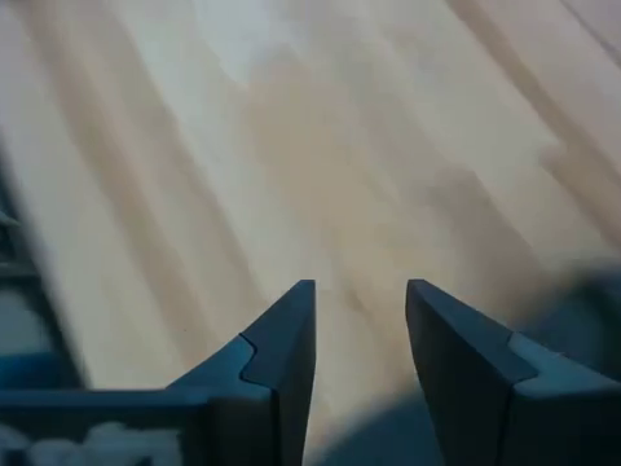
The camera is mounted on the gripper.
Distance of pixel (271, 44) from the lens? ~0.267 m.
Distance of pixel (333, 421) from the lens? ~0.228 m.
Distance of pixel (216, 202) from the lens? ~0.266 m.
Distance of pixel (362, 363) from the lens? ~0.226 m.
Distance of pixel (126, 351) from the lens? ~0.274 m.
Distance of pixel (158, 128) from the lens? ~0.287 m.
